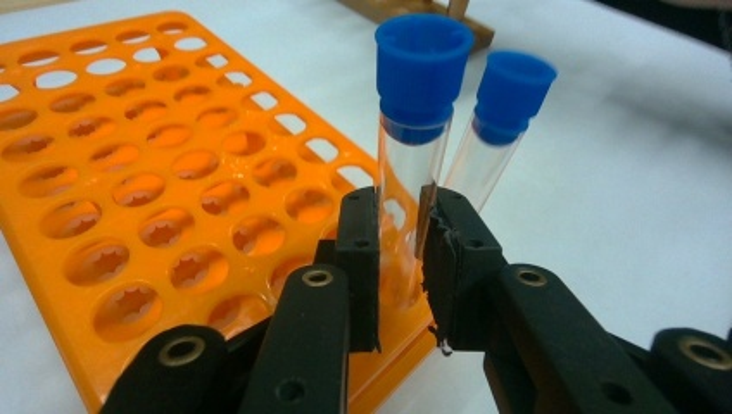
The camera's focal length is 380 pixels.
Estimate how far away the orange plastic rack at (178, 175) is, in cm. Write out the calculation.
Physical size ~ 12.3 cm
Edges: (11, 248), (290, 95)
Size in the image = sqrt((290 - 11)**2 + (248 - 95)**2) = 318 px
Depth = focal length * physical size / size in the image = 380 * 12.3 / 318 = 14.7 cm
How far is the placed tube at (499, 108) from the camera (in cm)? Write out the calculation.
Physical size ~ 3.7 cm
Edges: (457, 190), (528, 55)
Size in the image = sqrt((528 - 457)**2 + (190 - 55)**2) = 153 px
Depth = focal length * physical size / size in the image = 380 * 3.7 / 153 = 9.2 cm
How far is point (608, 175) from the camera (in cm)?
25.5
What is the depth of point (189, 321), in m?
0.110
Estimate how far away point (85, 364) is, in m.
0.099
